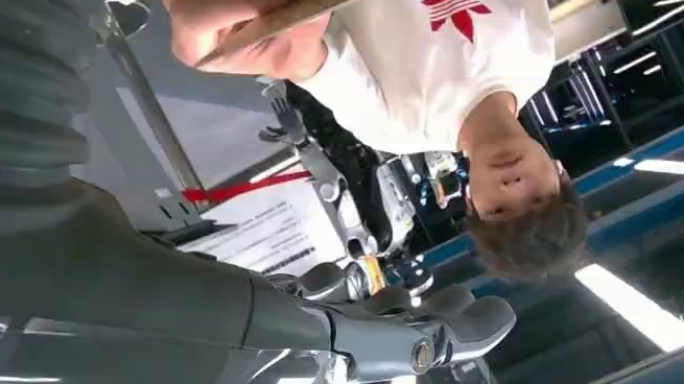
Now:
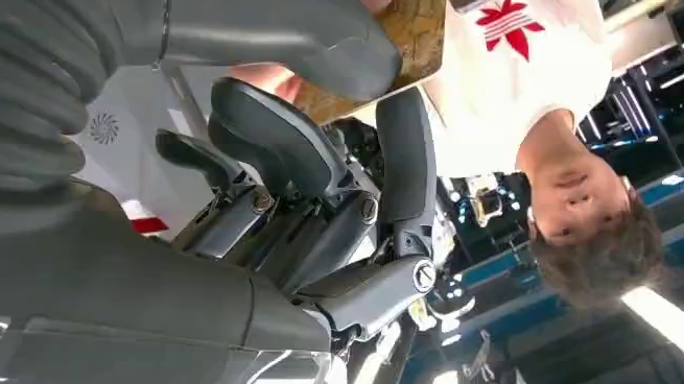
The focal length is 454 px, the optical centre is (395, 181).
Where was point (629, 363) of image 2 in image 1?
[579, 335]
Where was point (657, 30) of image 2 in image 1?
[608, 16]
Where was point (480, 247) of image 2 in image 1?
[441, 229]
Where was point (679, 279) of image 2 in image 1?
[627, 254]
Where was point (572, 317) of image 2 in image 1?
[527, 293]
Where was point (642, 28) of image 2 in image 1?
[594, 14]
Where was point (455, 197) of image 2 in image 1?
[416, 179]
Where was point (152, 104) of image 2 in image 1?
[103, 84]
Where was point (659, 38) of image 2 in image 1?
[610, 23]
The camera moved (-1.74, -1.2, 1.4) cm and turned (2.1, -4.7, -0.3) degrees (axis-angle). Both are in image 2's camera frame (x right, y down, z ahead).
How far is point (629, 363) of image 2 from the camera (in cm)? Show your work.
In image 1: (579, 335)
Lens distortion: small
With the camera's turn undone = (579, 335) rotated by (-2.1, 4.7, 0.3) degrees = (626, 361)
Shift in x = 626 - 629 = -3 px, too small to triangulate
Depth by eye ≈ 320.6 cm
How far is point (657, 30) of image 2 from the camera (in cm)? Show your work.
In image 1: (608, 16)
Lens distortion: small
With the camera's turn undone = (608, 16) rotated by (-2.1, 4.7, 0.3) degrees = (653, 29)
Shift in x = 653 - 657 = -4 px, too small to triangulate
Depth by eye ≈ 270.7 cm
